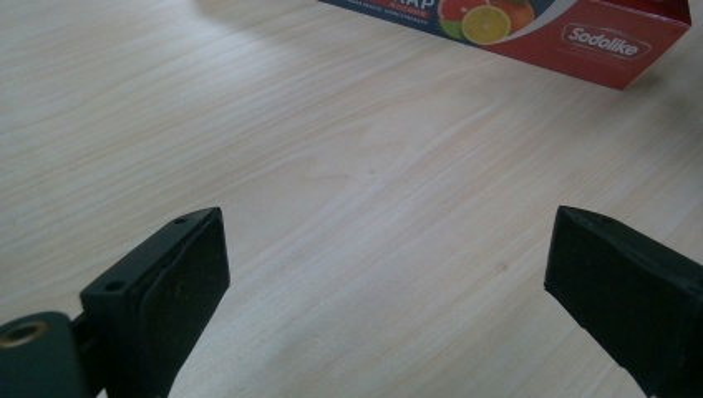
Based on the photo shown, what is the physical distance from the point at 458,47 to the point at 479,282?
0.549 feet

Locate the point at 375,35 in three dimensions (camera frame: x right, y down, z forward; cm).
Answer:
(1.7, -11.5, 25.2)

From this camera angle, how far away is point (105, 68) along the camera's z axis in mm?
220

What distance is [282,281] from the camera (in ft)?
0.569

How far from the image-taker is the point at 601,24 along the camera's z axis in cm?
21.8

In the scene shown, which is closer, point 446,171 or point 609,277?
point 609,277

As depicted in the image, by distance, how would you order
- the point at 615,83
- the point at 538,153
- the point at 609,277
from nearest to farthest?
the point at 609,277 < the point at 538,153 < the point at 615,83

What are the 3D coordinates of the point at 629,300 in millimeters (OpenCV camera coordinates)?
(54, 20, 70)

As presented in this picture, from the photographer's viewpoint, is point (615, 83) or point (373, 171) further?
point (615, 83)

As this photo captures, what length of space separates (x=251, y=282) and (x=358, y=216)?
0.208 ft

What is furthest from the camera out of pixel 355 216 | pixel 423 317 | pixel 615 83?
pixel 615 83

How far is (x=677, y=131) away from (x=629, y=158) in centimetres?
4.8

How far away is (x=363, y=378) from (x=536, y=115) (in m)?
0.191

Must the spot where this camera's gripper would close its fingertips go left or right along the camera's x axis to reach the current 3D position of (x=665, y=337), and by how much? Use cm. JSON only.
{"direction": "right", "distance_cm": 4.5}

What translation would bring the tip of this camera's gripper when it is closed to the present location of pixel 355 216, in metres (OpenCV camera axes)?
(-0.008, 0.002, 0.077)

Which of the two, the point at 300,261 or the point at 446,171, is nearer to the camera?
the point at 300,261

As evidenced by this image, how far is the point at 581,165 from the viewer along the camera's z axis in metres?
0.218

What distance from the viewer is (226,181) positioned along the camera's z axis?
7.64 inches

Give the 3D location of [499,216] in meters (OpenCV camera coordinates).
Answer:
(0.082, 0.009, 0.198)

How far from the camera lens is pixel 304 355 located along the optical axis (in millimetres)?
160

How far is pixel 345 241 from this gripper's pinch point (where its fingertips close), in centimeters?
7.3

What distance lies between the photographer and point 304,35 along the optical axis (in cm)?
24.6

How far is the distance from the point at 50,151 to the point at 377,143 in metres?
0.179

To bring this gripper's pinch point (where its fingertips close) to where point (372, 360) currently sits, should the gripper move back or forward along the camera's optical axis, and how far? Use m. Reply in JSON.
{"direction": "forward", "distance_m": 0.047}

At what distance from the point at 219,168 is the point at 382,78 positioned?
117 mm

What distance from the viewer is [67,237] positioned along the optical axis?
0.174m

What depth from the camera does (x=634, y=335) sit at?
6.9cm
